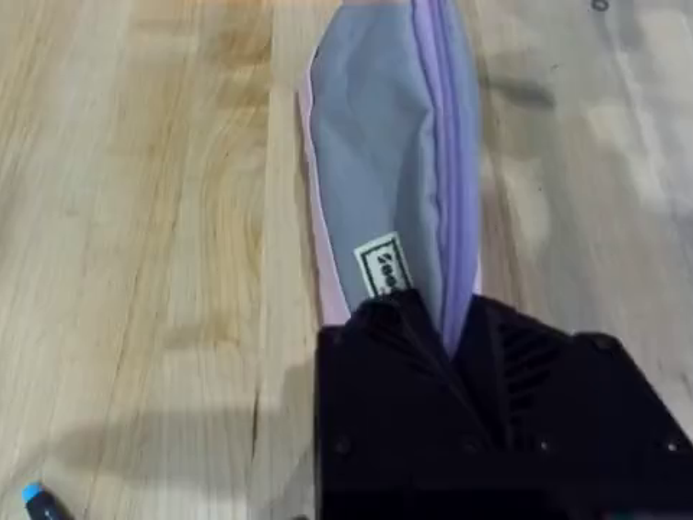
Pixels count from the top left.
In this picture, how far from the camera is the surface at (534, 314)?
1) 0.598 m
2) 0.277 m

2

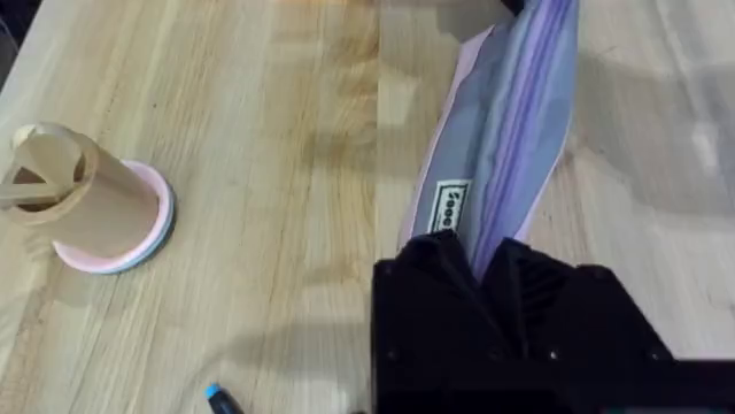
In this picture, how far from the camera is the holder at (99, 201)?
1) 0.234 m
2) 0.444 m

1

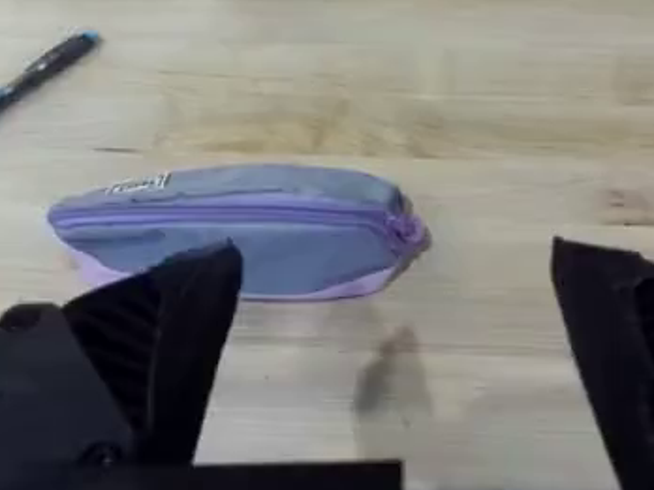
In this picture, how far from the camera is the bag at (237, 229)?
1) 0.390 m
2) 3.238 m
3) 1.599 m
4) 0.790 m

1

